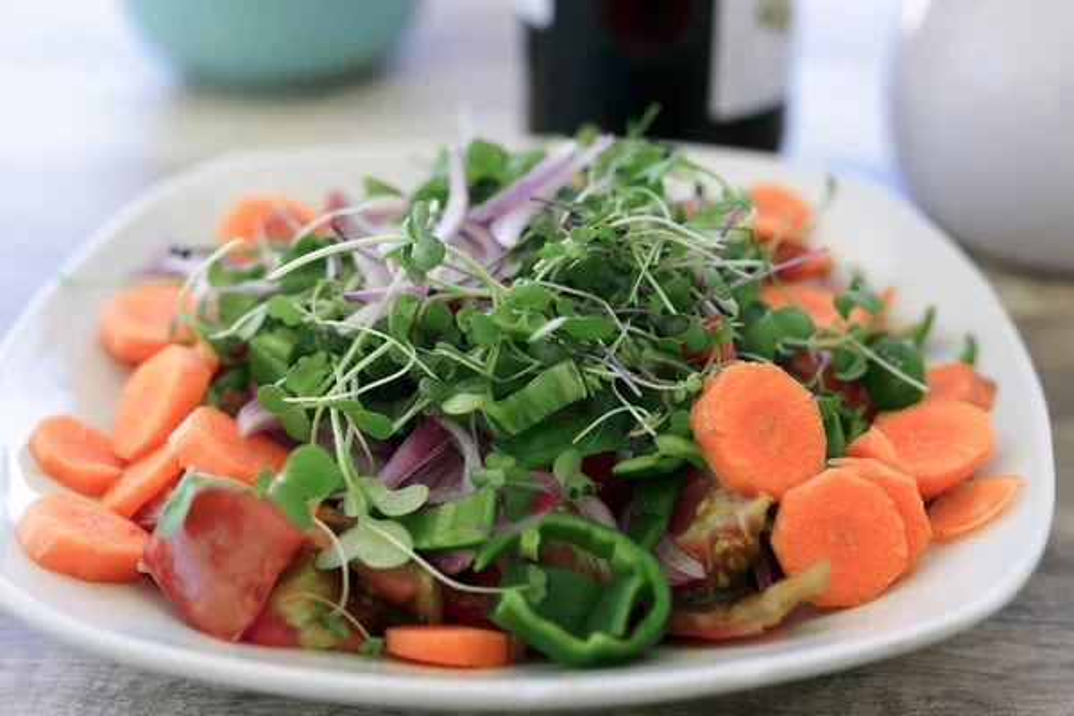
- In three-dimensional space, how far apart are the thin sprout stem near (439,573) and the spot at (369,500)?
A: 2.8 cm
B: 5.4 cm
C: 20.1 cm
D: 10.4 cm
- A: 2.8 cm
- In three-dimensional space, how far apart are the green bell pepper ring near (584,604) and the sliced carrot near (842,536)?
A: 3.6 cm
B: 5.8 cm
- B: 5.8 cm
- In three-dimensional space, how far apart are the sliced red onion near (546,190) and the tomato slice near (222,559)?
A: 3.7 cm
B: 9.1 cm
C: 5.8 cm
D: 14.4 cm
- D: 14.4 cm
